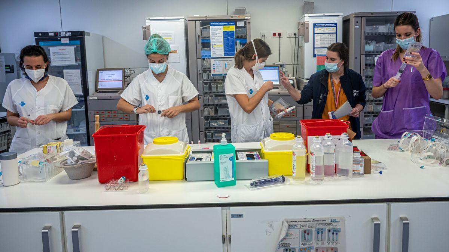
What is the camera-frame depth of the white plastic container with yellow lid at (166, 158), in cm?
210.5
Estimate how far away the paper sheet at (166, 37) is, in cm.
503.1
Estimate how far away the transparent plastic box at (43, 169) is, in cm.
213.3
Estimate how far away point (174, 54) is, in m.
5.06
